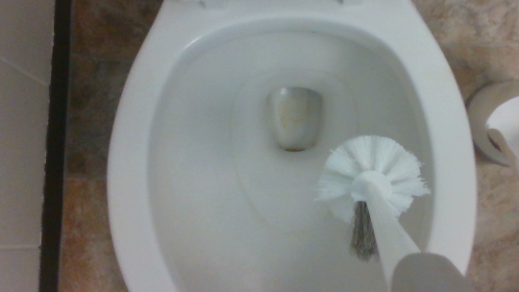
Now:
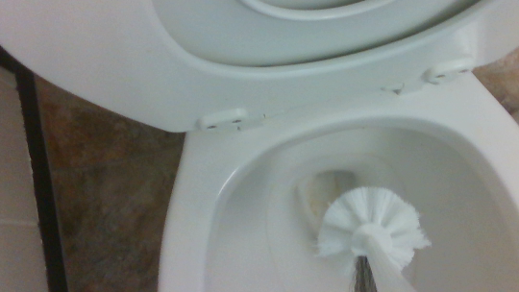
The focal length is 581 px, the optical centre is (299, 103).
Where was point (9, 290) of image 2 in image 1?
[10, 122]
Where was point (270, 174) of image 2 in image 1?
[238, 68]
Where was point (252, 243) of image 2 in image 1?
[211, 122]
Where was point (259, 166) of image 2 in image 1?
[225, 53]
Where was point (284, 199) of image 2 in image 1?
[253, 102]
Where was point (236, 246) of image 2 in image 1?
[194, 116]
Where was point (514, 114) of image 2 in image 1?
[489, 85]
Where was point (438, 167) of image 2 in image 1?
[380, 89]
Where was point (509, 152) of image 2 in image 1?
[427, 70]
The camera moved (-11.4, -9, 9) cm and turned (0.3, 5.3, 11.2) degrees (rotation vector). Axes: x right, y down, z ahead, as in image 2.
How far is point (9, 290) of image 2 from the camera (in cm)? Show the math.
Match in image 1: (10, 122)
Lens distortion: small
Without the rotation = (10, 122) rotated by (-0.3, -5.3, -11.2) degrees = (-50, 190)
Disparity in y = 190 - 290 = -100 px
Pixels from centre = 190 - 103 = 87 px
Depth = (focal length * move down - pixels from centre * move ahead) / disparity = (581 * (-9) - 87 * 9) / (-100) = (-5229 - 783) / (-100) = -6012 / (-100) = 60.1 cm
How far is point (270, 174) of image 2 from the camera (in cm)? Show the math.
Match in image 1: (238, 68)
Lens distortion: small
Without the rotation = (238, 68) rotated by (-0.3, -5.3, -11.2) degrees = (178, 89)
Disparity in x = 178 - 270 = -92 px
Pixels from centre = 178 - 299 = -121 px
Depth = (focal length * move right - pixels from centre * move ahead) / disparity = (581 * (-11.4) - (-121) * 9) / (-92) = (-6623.4 - (-1089)) / (-92) = -5534.4 / (-92) = 60.2 cm
